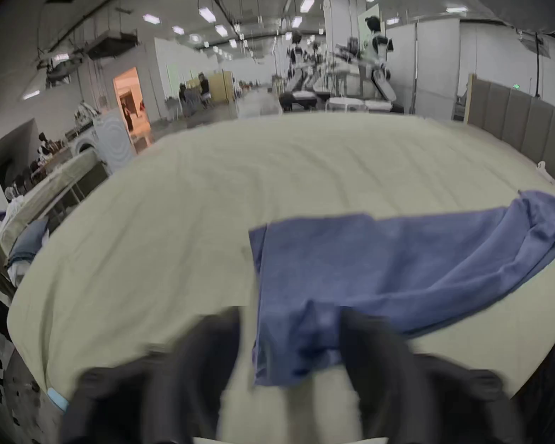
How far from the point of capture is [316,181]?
0.33 metres

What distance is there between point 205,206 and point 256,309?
0.675ft

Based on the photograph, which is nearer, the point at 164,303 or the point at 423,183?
the point at 164,303

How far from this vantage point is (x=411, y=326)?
12.7 cm

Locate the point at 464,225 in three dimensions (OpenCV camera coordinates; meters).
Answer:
(0.247, 0.005, 0.189)

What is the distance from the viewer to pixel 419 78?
2.17m

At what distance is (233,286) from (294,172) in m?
0.24

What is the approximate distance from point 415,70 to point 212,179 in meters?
3.87

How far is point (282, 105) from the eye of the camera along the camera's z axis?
346.2 centimetres

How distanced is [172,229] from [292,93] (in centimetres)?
387.3

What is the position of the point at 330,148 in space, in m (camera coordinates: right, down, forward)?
(0.128, -0.181, 0.457)

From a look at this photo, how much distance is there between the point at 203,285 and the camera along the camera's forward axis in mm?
198

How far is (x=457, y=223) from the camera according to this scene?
0.639 ft

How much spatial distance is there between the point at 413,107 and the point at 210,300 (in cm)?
402.0

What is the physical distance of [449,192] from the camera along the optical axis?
0.874ft

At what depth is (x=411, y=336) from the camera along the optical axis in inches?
4.96

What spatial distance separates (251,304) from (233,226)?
11.9cm

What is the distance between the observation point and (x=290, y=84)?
10.759ft

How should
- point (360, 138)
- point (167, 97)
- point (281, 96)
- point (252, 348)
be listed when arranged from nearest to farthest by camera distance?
point (252, 348)
point (360, 138)
point (281, 96)
point (167, 97)

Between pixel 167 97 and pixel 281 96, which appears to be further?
pixel 167 97

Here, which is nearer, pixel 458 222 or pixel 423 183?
pixel 458 222

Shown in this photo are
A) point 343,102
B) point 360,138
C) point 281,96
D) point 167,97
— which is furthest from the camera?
point 167,97

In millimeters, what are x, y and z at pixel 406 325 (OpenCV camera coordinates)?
(105, 86, 128)
